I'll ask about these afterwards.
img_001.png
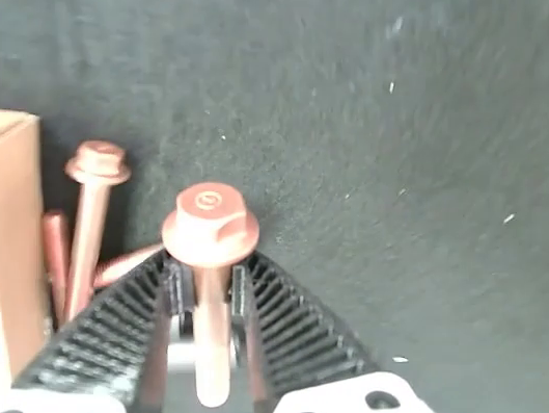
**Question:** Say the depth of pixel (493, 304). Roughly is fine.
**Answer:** 20cm.

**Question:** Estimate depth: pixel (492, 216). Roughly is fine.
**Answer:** 18cm.

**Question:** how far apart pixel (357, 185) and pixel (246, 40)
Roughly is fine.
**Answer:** 6cm.

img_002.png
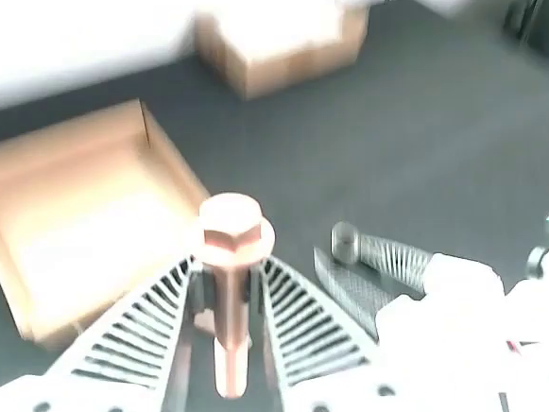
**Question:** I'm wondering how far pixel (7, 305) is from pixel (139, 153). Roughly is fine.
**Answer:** 21cm.

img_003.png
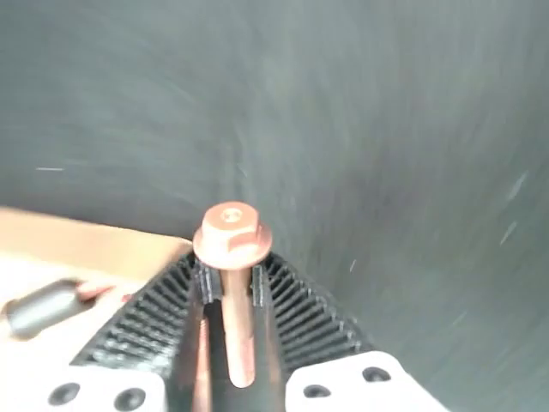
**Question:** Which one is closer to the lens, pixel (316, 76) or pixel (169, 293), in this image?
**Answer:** Pixel (169, 293).

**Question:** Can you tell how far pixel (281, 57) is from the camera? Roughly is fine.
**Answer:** 13cm.

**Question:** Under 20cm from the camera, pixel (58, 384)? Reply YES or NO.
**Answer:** YES.

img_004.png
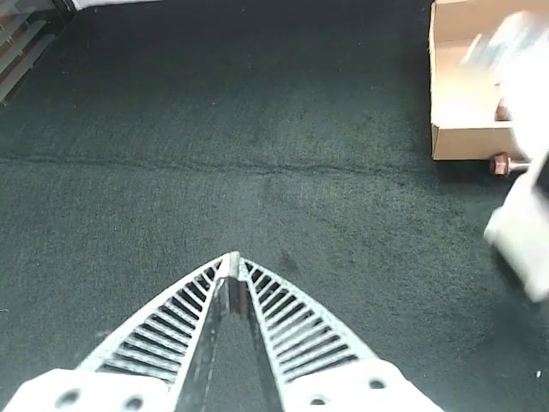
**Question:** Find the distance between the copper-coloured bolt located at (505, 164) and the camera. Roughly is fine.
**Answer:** 34cm.

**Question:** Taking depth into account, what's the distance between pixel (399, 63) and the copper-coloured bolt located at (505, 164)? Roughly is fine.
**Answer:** 17cm.

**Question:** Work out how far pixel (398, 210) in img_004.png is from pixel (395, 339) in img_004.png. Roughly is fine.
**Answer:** 11cm.

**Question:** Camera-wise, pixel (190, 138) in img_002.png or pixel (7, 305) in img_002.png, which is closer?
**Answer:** Pixel (7, 305) in img_002.png.

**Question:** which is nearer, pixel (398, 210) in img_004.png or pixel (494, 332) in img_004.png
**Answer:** Pixel (494, 332) in img_004.png.

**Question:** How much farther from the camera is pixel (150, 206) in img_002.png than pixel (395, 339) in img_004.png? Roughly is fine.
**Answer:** 18cm.

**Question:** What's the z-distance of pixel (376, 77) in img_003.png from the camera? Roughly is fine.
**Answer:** 13cm.

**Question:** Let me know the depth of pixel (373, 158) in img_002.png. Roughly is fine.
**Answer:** 55cm.

